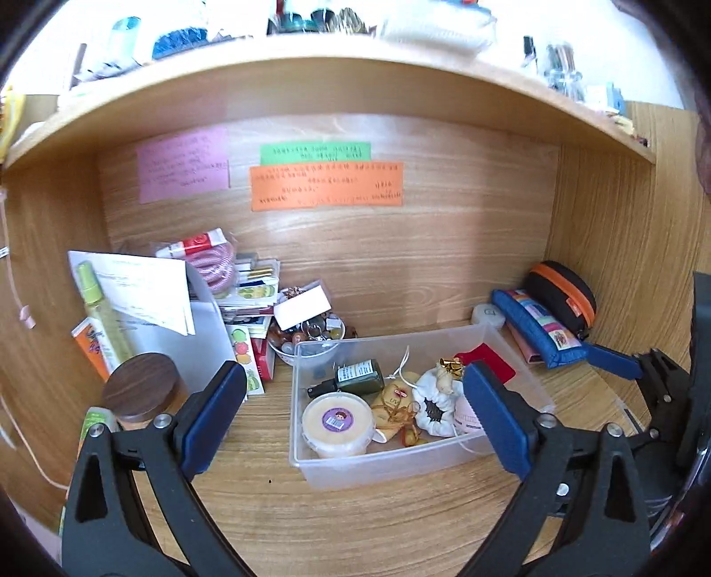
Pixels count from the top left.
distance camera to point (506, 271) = 45.8 cm.
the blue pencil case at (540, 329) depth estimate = 34.7 cm.
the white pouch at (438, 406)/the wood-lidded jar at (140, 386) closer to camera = The wood-lidded jar.
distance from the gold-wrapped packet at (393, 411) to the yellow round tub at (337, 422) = 7.7 cm.
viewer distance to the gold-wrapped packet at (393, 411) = 27.6 cm.
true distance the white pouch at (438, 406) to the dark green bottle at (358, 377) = 9.6 cm.
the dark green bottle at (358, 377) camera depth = 30.0 cm.
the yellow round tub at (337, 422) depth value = 22.7 cm.
